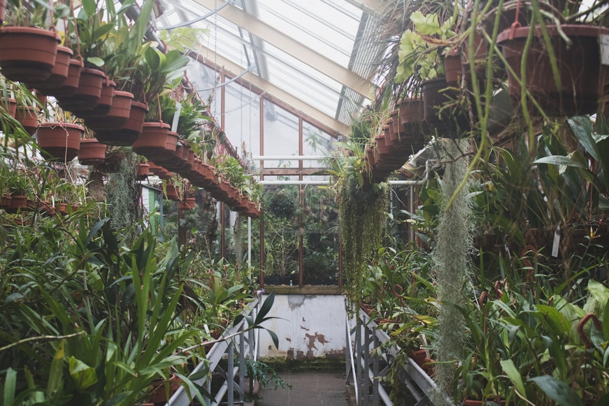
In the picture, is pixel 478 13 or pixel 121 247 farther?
pixel 121 247

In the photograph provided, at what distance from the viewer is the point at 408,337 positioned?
2.94 meters

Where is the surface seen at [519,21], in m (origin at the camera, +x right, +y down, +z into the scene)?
(0.49, -0.42, 1.27)

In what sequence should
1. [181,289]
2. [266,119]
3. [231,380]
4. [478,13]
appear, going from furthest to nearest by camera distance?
[266,119], [231,380], [181,289], [478,13]

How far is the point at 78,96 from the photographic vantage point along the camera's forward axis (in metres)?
1.88

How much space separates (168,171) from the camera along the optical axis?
4305 millimetres

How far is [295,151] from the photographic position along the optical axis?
952 cm

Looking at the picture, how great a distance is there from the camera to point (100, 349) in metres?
1.84

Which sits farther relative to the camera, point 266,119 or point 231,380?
point 266,119

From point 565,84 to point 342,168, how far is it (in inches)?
142

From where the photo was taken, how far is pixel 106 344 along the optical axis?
5.58 ft

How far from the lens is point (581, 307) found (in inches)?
91.6

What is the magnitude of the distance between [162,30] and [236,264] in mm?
3360

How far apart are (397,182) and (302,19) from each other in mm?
2781

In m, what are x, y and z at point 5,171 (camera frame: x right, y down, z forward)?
(-1.19, -0.12, 2.21)

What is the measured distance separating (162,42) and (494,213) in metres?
2.17

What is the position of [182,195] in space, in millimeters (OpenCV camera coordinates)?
(-1288, -83, 5859)

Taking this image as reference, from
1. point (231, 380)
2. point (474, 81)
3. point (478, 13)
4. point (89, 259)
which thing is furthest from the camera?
point (231, 380)

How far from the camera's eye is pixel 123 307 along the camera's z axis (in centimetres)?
203

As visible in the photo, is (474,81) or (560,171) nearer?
(474,81)

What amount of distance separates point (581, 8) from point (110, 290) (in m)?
1.86

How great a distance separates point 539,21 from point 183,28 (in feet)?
12.4

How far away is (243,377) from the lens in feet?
14.9
